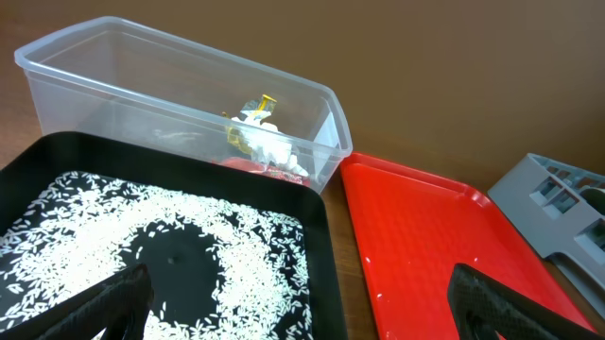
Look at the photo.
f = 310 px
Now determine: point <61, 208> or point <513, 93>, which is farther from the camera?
point <513, 93>
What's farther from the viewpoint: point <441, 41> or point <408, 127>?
point <408, 127>
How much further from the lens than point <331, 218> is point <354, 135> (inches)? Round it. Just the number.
8
